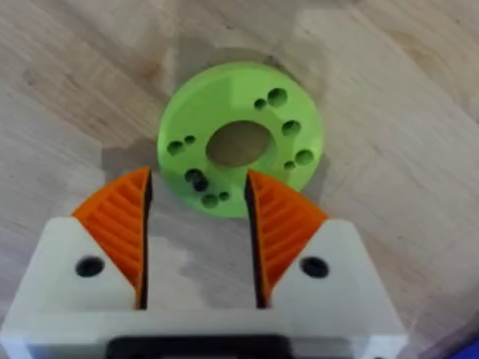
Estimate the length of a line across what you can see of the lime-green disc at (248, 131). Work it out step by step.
Physical span ≈ 8.7 cm
Endpoints: (162, 175), (312, 100)
Apparent span = sqrt((312 - 162)^2 + (175 - 100)^2) = 168 px
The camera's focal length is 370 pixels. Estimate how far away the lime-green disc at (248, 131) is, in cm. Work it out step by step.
Distance = focal length * physical span / apparent span = 370 * 8.7 / 168 = 19.2 cm
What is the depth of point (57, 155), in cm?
21.5
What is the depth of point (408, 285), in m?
0.278
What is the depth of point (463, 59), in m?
0.195
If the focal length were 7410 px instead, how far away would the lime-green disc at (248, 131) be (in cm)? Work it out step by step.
Distance = focal length * physical span / apparent span = 7410 * 8.7 / 168 = 383.7 cm
